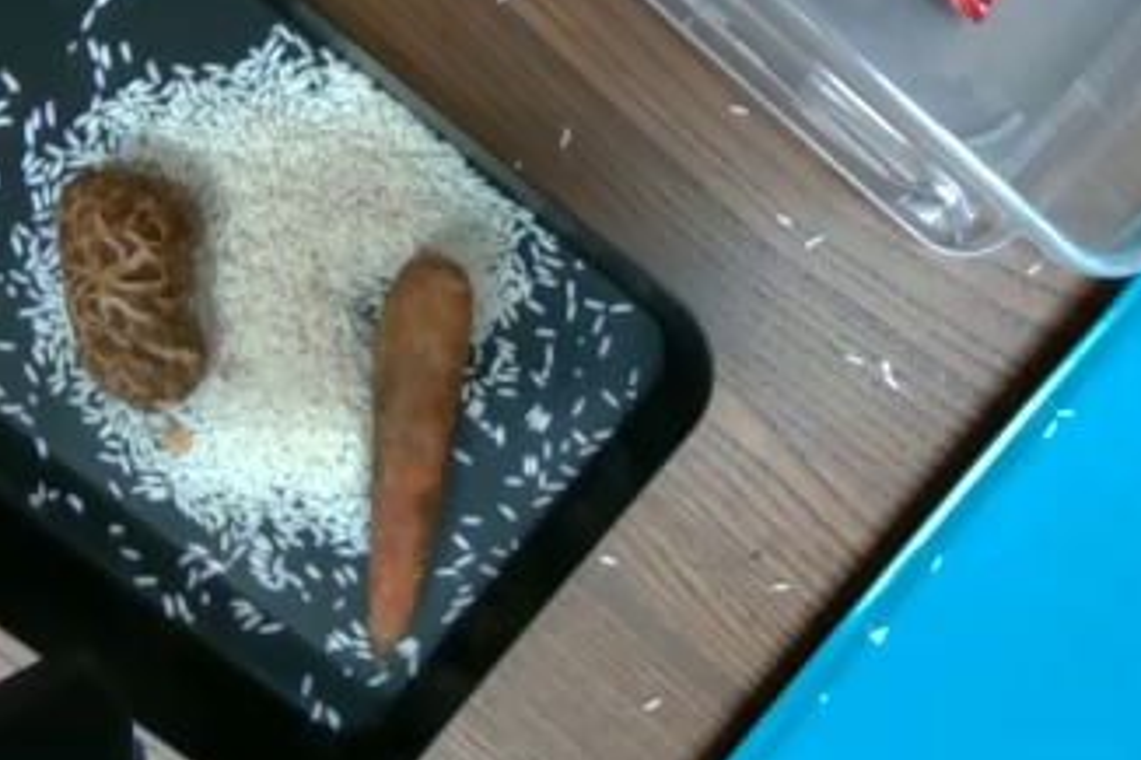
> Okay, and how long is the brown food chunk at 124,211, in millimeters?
Around 67 millimeters, longest side.
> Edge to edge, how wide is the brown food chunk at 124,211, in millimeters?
33 millimeters wide.
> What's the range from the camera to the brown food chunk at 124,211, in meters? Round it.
Its depth is about 0.31 meters.
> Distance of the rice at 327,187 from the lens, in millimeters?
334 millimeters from the camera.
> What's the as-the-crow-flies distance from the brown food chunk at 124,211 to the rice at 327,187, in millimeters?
Just about 55 millimeters.
